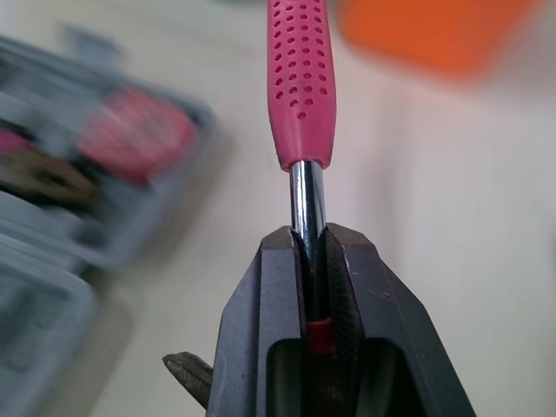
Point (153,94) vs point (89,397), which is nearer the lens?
Point (89,397).

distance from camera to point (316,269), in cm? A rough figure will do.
9 cm.

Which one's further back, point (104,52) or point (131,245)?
Point (104,52).

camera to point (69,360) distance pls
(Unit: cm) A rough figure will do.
14 cm.

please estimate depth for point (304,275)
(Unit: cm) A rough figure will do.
9 cm.

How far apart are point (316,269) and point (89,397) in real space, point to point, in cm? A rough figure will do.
13 cm.

